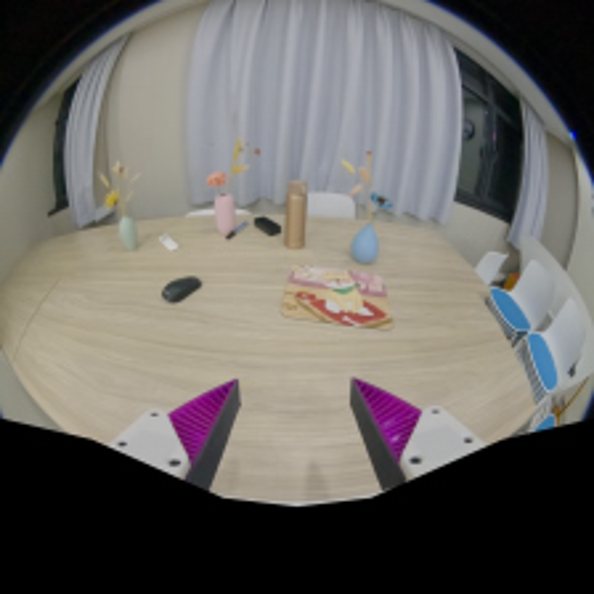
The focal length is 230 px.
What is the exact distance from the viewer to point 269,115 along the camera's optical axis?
0.960 meters

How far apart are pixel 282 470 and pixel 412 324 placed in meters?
0.425

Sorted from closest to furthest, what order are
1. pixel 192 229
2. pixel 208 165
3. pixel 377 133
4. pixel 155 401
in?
pixel 155 401, pixel 192 229, pixel 377 133, pixel 208 165

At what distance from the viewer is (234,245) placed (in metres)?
0.731

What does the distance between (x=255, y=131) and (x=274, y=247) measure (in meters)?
0.800

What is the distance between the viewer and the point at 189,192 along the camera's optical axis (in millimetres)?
1210

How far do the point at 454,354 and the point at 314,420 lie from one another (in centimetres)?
36.5

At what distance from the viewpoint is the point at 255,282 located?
0.586 m

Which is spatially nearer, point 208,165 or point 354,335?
point 354,335

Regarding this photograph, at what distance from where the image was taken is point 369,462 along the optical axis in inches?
10.65

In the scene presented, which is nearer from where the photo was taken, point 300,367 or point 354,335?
point 300,367

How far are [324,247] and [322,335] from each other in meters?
0.373

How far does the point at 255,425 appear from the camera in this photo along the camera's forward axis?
1.033 feet

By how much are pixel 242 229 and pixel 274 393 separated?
2.099 ft

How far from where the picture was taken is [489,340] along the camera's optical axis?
46.9 cm

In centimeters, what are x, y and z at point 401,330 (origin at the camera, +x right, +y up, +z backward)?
(23.9, -7.8, -49.2)

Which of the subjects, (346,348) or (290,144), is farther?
(290,144)

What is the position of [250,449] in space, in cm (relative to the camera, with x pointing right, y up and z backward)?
(-6.9, -22.7, -28.3)

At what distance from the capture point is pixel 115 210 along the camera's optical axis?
3.918ft

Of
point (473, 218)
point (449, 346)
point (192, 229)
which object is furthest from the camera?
point (473, 218)

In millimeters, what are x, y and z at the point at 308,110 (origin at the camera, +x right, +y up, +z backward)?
(60, 964, -910)

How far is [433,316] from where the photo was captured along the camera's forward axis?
531 millimetres

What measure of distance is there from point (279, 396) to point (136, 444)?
1.038 feet
